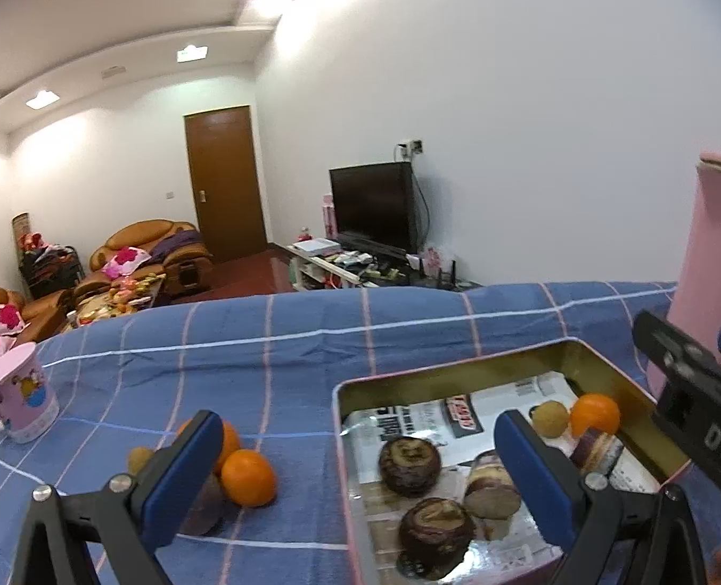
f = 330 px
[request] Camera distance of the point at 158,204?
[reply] The distance between the lens and the point at 158,204 is 11.3 feet.
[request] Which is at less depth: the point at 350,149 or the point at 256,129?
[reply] Comparing the point at 350,149 and the point at 256,129, the smaller distance from the camera belongs to the point at 350,149.
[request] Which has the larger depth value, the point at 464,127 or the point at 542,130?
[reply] Of the point at 464,127 and the point at 542,130, the one with the larger depth is the point at 464,127.
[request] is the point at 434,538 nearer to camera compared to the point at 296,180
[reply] yes
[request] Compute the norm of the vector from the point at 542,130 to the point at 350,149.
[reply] A string stretched from the point at 542,130 to the point at 350,149 would measure 4.6 feet.
